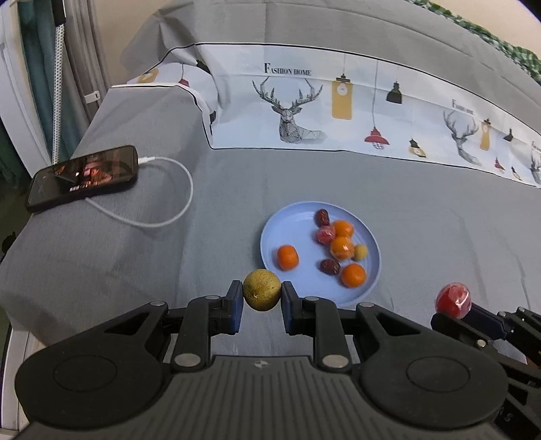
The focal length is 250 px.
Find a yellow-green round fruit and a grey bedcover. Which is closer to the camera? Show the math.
Yellow-green round fruit: at (262, 289), depth ≈ 13.4 cm
Grey bedcover: at (135, 244), depth ≈ 24.9 cm
Comparison: 13.4 < 24.9
Closer to the camera: yellow-green round fruit
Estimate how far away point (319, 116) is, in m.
0.614
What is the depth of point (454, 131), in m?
0.617
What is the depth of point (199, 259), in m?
0.382
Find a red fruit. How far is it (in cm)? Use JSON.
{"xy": [453, 300], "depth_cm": 13.6}
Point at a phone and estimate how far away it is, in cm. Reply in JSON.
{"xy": [83, 178], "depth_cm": 24.2}
